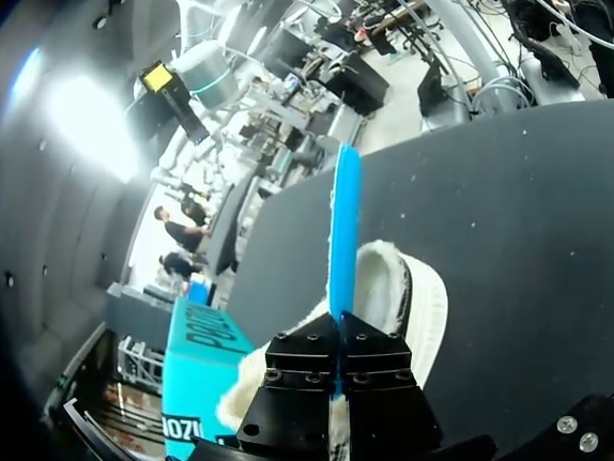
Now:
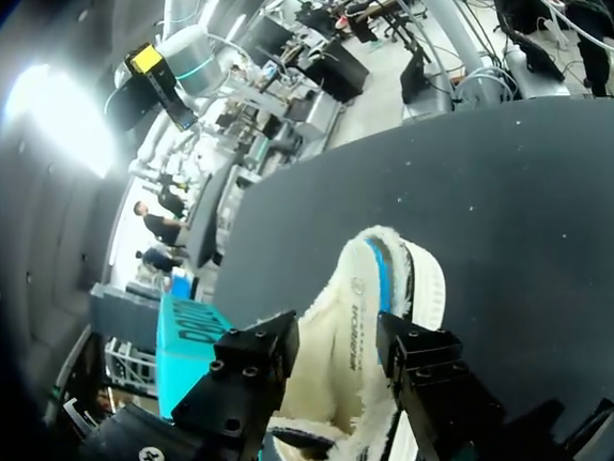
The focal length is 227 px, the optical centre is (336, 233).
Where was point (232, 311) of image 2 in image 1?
[244, 318]
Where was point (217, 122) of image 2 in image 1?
[240, 133]
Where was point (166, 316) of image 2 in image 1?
[177, 318]
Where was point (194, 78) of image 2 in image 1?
[210, 92]
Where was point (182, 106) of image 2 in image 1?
[196, 121]
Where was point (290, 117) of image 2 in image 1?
[312, 129]
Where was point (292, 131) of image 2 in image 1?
[314, 143]
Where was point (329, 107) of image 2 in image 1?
[351, 120]
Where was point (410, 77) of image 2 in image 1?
[427, 89]
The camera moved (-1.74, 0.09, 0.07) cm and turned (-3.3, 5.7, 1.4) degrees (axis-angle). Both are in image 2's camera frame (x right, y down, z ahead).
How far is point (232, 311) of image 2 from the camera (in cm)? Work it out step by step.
Same point in image 1: (244, 318)
Lens distortion: too large to triangulate
Depth ≈ 42.9 cm
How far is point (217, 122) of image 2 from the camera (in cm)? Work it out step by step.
Same point in image 1: (240, 133)
Lens distortion: too large to triangulate
Depth ≈ 283.3 cm
